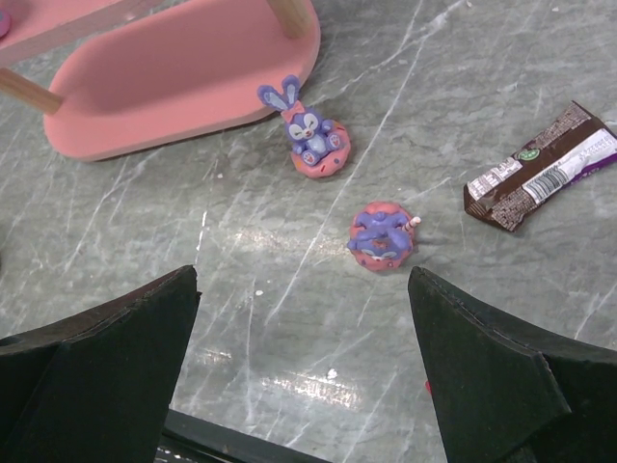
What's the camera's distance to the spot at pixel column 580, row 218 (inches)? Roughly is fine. 12 in
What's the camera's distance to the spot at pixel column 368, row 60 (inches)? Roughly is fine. 16 in
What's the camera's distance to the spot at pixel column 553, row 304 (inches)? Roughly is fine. 12 in
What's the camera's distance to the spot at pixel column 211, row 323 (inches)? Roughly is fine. 16 in
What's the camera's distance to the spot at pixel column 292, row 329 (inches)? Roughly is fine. 14 in
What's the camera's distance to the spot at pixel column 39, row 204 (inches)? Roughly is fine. 21 in
